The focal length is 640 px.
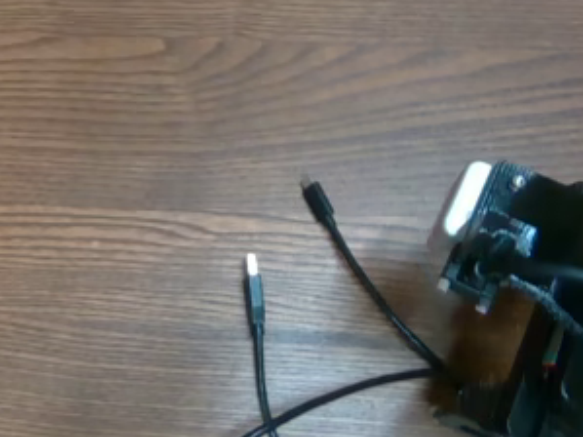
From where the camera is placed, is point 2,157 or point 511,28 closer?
point 2,157

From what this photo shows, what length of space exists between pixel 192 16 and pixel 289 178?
134 mm

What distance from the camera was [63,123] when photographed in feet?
1.34

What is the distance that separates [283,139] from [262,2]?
0.10 metres

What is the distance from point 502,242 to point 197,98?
0.757 ft

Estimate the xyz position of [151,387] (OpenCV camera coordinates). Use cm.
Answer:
(-8.3, 10.0, 36.3)

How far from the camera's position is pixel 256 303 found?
1.230 feet

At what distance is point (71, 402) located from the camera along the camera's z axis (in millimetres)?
356

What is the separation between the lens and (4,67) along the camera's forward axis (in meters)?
0.42

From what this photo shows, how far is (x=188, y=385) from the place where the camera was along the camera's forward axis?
1.200 feet

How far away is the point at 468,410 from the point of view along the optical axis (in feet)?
1.03

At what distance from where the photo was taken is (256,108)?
16.63 inches

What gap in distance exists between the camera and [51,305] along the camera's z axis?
37.2 cm

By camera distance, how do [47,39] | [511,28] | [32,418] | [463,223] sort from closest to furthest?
[463,223]
[32,418]
[47,39]
[511,28]

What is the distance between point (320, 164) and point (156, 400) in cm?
17.9

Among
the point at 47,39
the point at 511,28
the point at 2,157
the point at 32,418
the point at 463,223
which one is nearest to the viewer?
the point at 463,223

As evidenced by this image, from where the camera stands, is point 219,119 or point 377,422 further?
point 219,119

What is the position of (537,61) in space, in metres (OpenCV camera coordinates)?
(0.158, -0.102, 0.450)

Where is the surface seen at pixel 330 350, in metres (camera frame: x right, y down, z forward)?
(0.022, 0.079, 0.380)

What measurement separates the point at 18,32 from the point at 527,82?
342 mm

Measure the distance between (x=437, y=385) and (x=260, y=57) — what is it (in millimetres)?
237

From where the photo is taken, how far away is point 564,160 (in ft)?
1.41

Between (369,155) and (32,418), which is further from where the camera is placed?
(369,155)
